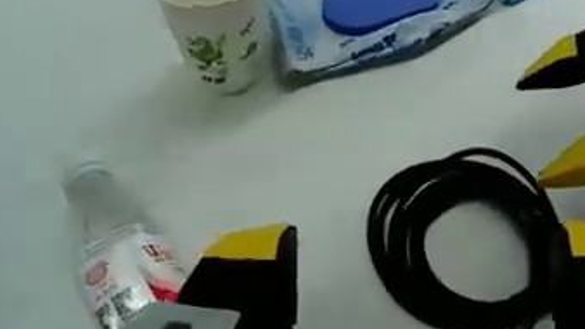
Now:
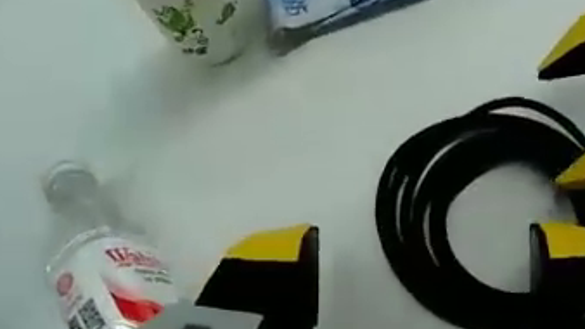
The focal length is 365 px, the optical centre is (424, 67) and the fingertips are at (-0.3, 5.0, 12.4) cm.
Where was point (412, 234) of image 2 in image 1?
[396, 250]
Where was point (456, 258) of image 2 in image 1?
[432, 272]
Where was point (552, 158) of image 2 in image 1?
[509, 199]
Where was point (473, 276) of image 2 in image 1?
[447, 287]
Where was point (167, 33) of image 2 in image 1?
[189, 59]
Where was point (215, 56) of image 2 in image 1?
[229, 86]
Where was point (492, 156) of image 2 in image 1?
[462, 194]
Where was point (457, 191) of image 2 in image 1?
[434, 218]
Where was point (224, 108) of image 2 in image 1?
[234, 134]
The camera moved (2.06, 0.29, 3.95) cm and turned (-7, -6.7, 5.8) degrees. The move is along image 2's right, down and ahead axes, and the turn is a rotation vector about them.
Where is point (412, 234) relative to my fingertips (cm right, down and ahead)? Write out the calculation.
Match in image 1: (396, 250)
Lens distortion: large, but it mostly cancels out here
Corrected for the turn = (396, 250) rotated by (7, 6.7, -5.8) degrees = (455, 197)
Disparity in x = 455 − 412 = 43 px
Pixels from centre = 455 − 424 = 31 px
Depth = (focal length × move right − pixels from centre × move ahead) / disparity = (365 × 2.06 − 31 × 3.95) / 43 = (751.9 − 122.45) / 43 = 629.45 / 43 = 14.6 cm
Right of the camera ≈ -0.6 cm
Down from the camera ≈ 7.3 cm
From the fingertips = (right, down, depth) − fingertips = (-0.6, 7.3, 14.6) − (-0.3, 5.0, 12.4) = (-0.3, 2.3, 2.2) cm
Between the fingers? no
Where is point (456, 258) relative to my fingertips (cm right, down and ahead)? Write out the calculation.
Match in image 1: (432, 272)
Lens distortion: too large to triangulate
Depth ≈ 13.7 cm
Right of the camera ≈ 1.3 cm
Down from the camera ≈ 8.0 cm
From the fingertips = (right, down, depth) − fingertips = (1.3, 8.0, 13.7) − (-0.3, 5.0, 12.4) = (1.6, 3.0, 1.3) cm
Between the fingers? no
